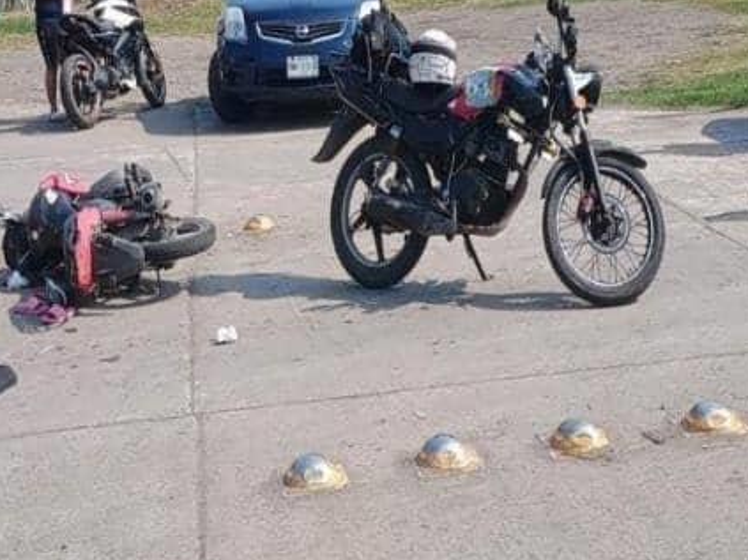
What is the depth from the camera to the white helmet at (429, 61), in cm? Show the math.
Edges: (432, 28), (432, 85)
Real span parallel to the image plane ≈ 28.3 cm
Apparent span = 85 - 28 = 57 px
Focal length ≈ 1600 px
Distance = focal length × real span / apparent span = 1600 × 28.3 / 57 = 794.4 cm
